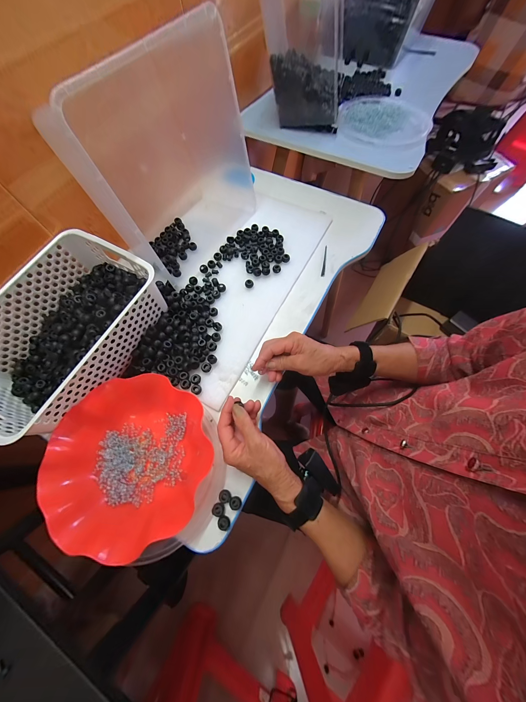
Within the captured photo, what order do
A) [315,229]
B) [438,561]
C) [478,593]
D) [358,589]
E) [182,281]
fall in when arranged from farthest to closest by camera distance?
[315,229] > [182,281] > [358,589] > [438,561] > [478,593]

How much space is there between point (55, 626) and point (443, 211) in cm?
159.6

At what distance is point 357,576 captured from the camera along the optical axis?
295mm

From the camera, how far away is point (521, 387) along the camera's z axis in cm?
22.9

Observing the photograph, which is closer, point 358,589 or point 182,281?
point 358,589

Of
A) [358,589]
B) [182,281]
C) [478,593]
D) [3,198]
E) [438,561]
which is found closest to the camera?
[478,593]

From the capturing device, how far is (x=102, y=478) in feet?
1.18

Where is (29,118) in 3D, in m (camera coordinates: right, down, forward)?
(-0.317, -0.316, 0.316)

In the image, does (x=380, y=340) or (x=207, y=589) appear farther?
(x=207, y=589)

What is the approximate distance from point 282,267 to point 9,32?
46.0 cm

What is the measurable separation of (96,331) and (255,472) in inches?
12.45

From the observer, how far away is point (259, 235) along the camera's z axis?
542 mm

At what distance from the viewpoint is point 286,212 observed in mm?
578

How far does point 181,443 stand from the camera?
38.5cm

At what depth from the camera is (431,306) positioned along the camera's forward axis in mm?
695

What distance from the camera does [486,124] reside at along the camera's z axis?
925 mm

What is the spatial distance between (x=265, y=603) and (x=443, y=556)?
1079mm

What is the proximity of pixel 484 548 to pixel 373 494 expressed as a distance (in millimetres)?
128

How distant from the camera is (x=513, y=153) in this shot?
141.6 cm

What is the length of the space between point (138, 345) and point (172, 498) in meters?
0.25

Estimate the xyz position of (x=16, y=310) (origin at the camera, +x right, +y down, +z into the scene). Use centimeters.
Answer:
(-41.8, -7.0, 39.5)

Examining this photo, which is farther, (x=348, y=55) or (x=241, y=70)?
(x=348, y=55)

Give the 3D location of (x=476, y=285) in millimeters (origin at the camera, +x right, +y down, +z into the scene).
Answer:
(544, -169, 606)
